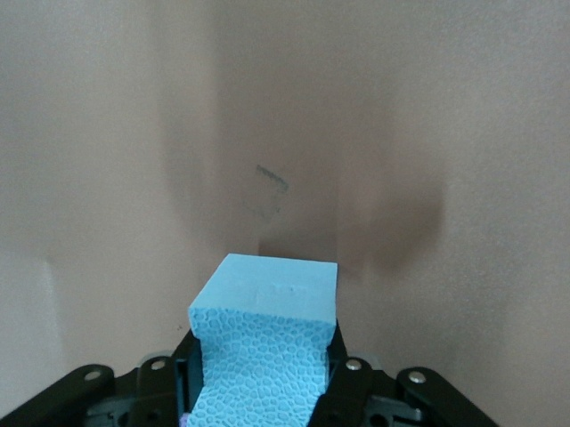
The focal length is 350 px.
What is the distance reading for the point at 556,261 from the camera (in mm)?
148

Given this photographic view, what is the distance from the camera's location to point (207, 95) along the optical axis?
18.3cm

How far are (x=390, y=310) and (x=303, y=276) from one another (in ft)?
0.171

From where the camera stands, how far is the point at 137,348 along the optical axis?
0.241 metres

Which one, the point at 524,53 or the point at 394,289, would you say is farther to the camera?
the point at 394,289

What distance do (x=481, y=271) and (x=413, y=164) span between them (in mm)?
59

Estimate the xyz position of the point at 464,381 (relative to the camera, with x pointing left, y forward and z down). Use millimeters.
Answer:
(-89, 172, 82)

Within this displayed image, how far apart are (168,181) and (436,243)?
150 mm

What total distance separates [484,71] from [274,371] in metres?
0.149

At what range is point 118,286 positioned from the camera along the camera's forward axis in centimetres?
23.4

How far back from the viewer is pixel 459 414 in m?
0.091

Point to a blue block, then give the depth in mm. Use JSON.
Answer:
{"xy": [267, 342], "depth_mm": 133}

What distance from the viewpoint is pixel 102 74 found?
202 mm

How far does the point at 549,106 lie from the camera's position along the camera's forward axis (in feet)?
0.449

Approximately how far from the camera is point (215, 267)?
0.673 ft

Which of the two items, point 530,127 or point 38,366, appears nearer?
point 530,127

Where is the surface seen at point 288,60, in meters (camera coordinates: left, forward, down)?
(0.000, 0.166, -0.076)

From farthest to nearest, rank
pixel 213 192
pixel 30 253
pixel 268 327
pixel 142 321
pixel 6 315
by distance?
pixel 6 315, pixel 30 253, pixel 142 321, pixel 213 192, pixel 268 327
